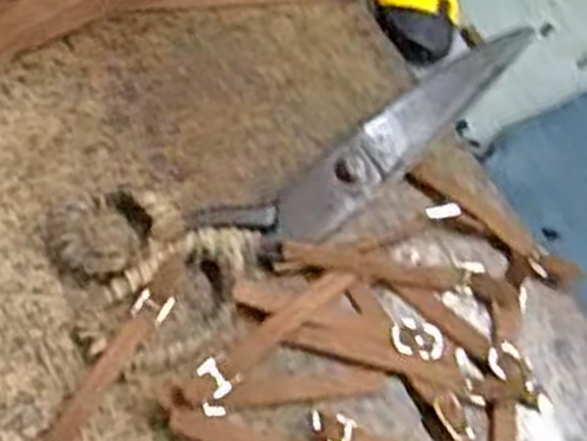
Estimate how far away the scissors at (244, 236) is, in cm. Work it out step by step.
Edges: (45, 228), (535, 34)
True size parallel to the image plane ≈ 21.1 cm
Size in the image = √((535 - 45)² + (228 - 34)²) = 527 px
Focal length ≈ 990 px
Distance = focal length · true size / size in the image = 990 · 21.1 / 527 = 39.6 cm
